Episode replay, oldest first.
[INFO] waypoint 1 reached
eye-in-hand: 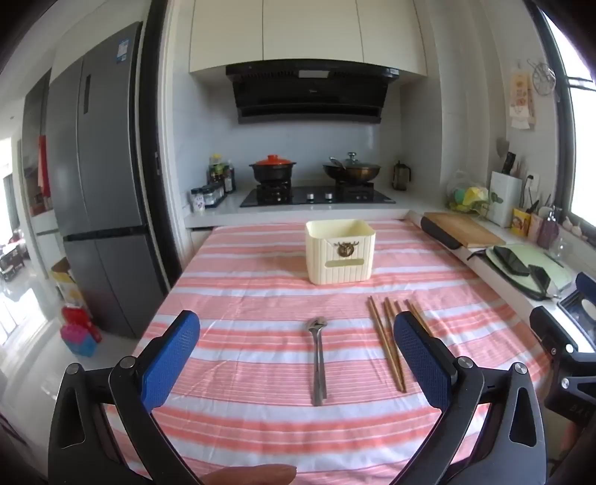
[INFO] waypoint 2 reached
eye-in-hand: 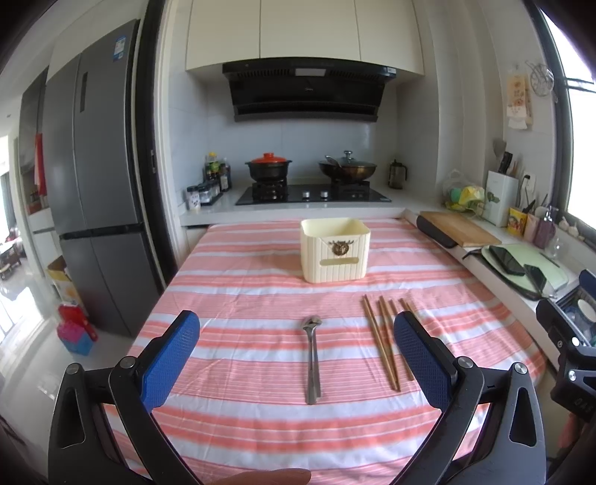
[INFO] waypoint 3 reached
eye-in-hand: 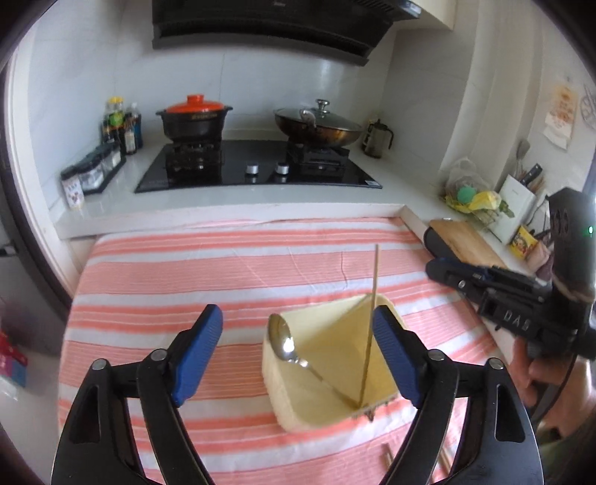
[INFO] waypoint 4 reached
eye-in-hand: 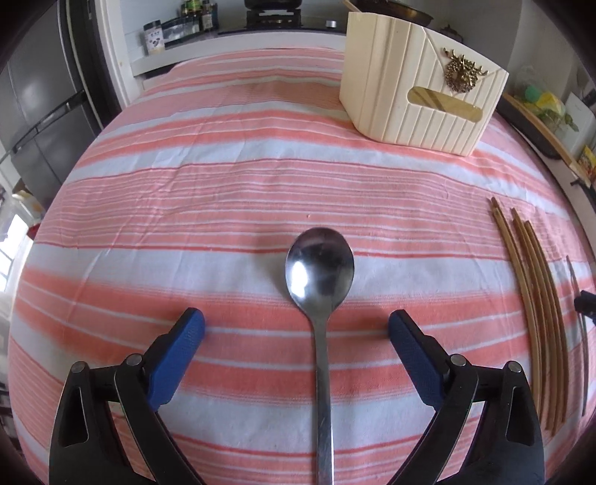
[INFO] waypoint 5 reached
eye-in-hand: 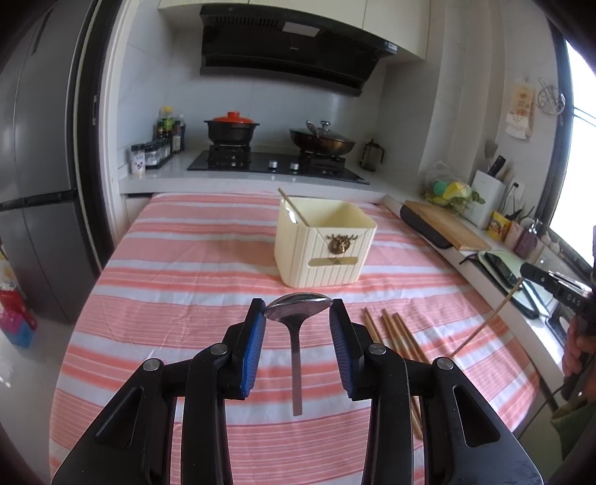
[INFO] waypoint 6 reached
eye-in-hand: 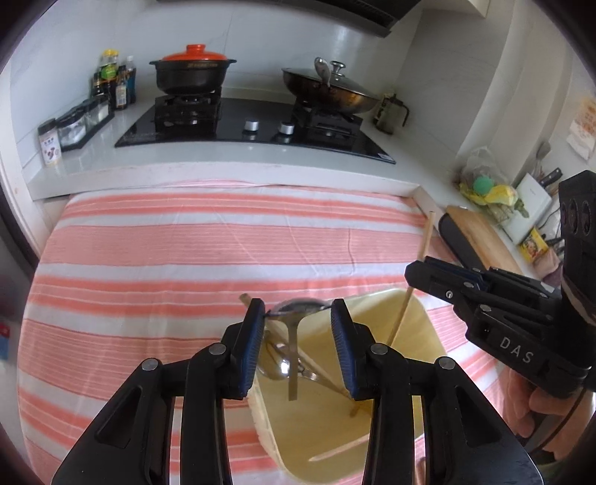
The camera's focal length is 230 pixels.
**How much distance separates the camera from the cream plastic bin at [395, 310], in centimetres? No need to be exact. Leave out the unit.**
19

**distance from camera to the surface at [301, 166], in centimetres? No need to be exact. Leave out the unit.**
45

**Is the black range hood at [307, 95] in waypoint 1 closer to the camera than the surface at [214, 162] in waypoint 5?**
nope

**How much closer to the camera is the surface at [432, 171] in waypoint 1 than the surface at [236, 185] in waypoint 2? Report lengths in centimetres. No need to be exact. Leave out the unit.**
40

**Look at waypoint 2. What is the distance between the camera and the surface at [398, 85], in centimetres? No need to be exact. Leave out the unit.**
114

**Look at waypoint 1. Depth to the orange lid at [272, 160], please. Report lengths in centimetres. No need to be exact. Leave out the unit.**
112

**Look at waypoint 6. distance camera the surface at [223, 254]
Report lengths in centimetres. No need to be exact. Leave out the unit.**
32

